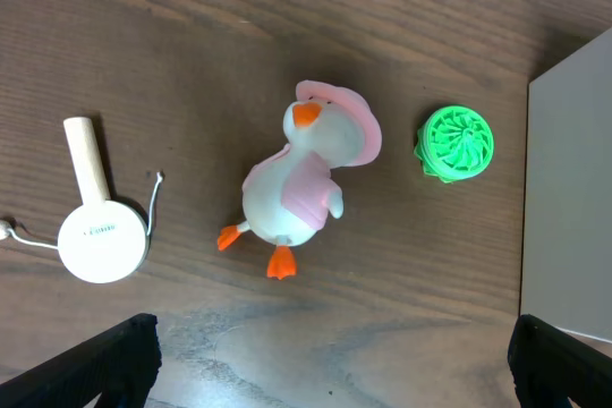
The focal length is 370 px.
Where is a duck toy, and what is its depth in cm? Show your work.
Position in the image: (292, 194)
Edge pixels: (270, 242), (353, 90)
Size in pixels = √((353 − 270)² + (242 − 90)²) = 173 px
True size ≈ 10.4 cm
Distance from the camera = focal length × true size ÷ size in pixels = 370 × 10.4 ÷ 173 = 22.2 cm
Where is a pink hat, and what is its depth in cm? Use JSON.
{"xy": [309, 88], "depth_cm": 22.4}
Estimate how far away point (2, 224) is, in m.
0.221
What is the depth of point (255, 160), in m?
0.255
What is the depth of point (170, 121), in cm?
24.9
